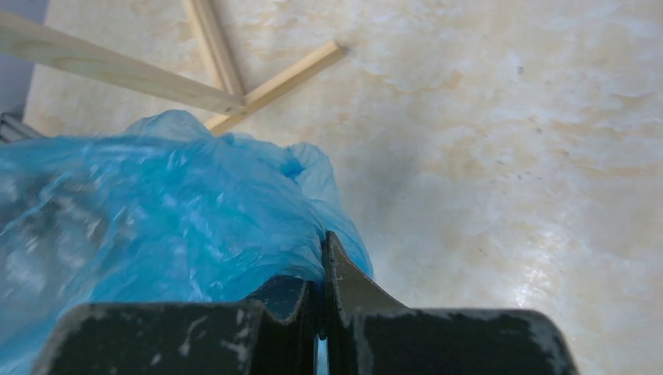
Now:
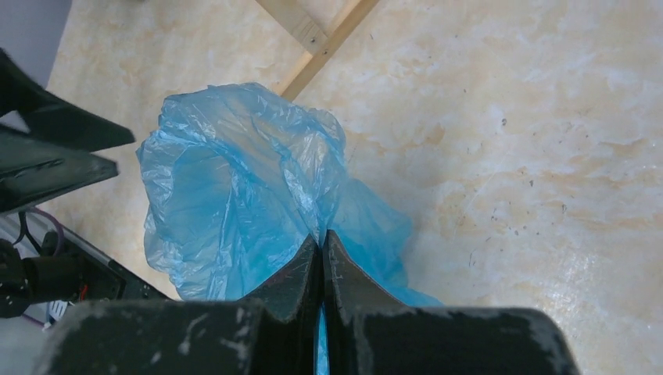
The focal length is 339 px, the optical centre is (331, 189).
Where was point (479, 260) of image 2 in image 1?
[482, 201]
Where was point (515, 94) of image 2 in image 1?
[535, 42]
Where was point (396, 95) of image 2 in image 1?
[415, 37]
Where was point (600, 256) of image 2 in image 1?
[593, 201]
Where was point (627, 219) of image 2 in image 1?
[623, 168]
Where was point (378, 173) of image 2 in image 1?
[392, 115]
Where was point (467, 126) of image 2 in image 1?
[483, 72]
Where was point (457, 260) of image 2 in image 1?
[462, 200]
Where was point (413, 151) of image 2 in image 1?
[429, 95]
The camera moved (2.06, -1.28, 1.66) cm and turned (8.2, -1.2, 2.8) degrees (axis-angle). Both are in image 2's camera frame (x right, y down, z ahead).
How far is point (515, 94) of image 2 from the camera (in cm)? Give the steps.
Match in image 1: (535, 42)
Lens distortion: small
Without the rotation = (535, 42) rotated by (-8.2, 1.2, -2.8) degrees = (528, 86)
Shift in x = 528 - 515 = 13 px
Pixels from centre = 528 - 331 = 197 px
Depth = (focal length * move right - pixels from centre * move ahead) / shift = (339 * 2.06 - 197 * 1.66) / 13 = (698.34 - 327.02) / 13 = 371.32 / 13 = 28.6 cm
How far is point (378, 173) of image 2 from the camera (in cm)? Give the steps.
Match in image 1: (392, 115)
Lens distortion: small
Without the rotation = (392, 115) rotated by (-8.2, 1.2, -2.8) degrees = (396, 161)
Shift in x = 396 - 378 = 18 px
Pixels from centre = 396 - 331 = 65 px
Depth = (focal length * move right - pixels from centre * move ahead) / shift = (339 * 2.06 - 65 * 1.66) / 18 = (698.34 - 107.9) / 18 = 590.44 / 18 = 32.8 cm
